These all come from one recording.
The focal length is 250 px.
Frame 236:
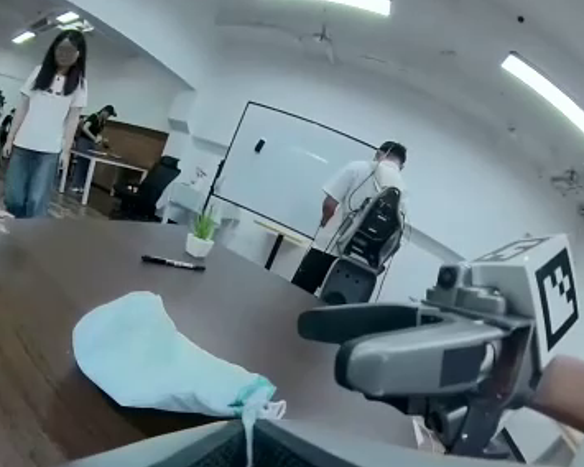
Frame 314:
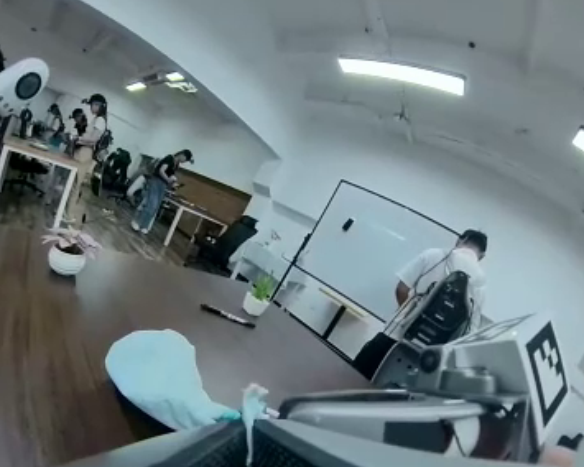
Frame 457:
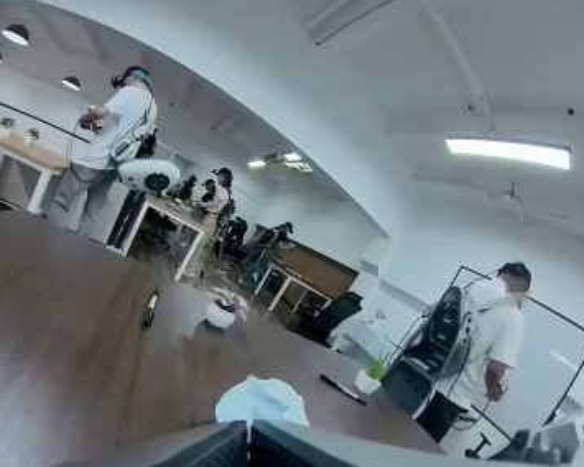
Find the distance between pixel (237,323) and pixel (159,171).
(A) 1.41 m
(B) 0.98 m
(A)
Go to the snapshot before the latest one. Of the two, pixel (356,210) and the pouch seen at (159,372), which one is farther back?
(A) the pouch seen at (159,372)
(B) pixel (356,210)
(B)
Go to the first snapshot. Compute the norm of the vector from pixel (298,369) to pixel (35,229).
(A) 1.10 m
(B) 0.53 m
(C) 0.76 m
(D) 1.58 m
(B)
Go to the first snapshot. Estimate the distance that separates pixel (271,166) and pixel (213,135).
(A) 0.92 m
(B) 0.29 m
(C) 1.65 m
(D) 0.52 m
(C)
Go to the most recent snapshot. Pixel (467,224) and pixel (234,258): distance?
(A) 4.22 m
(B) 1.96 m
(A)
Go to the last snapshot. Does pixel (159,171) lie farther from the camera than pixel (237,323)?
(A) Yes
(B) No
(A)
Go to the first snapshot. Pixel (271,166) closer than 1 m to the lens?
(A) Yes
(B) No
(B)
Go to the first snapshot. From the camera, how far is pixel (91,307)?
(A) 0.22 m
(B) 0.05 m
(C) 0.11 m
(A)
